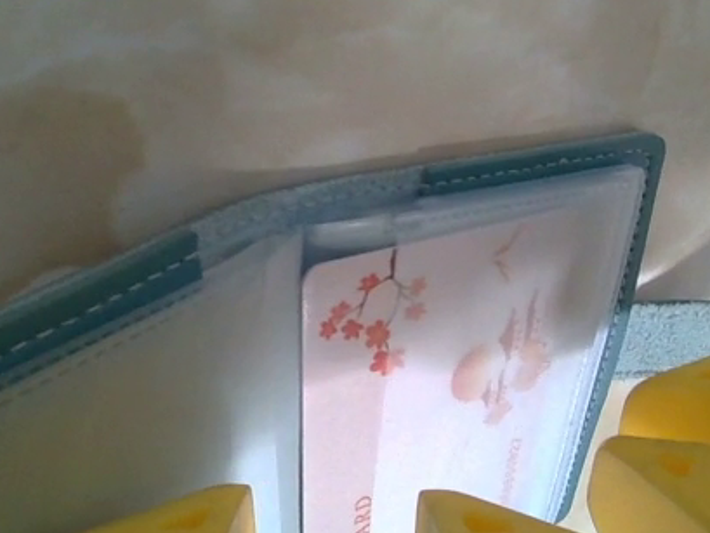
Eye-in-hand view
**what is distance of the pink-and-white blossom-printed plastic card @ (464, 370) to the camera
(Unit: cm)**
12.7 centimeters.

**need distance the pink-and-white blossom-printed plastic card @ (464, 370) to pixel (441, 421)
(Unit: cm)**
1.1 centimeters.

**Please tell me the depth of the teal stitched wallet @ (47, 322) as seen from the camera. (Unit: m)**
0.074 meters.

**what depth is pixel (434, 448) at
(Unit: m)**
0.132 meters.

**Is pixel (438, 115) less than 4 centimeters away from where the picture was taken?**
No.

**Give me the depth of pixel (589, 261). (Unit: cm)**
13.7 centimeters.

